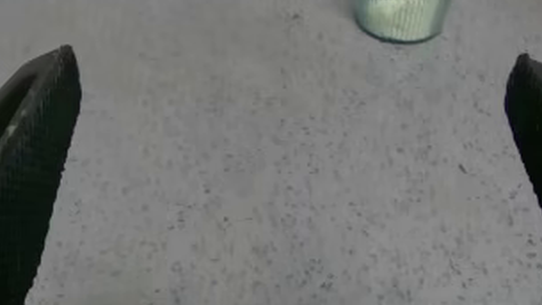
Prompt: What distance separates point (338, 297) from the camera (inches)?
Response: The depth is 12.0 in.

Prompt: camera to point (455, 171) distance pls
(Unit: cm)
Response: It's about 35.9 cm away.

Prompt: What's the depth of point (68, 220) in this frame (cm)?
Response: 33.4 cm, roughly.

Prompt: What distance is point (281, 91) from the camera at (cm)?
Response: Maybe 41.0 cm.

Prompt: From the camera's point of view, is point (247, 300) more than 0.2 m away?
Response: Yes

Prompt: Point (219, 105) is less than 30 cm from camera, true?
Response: No

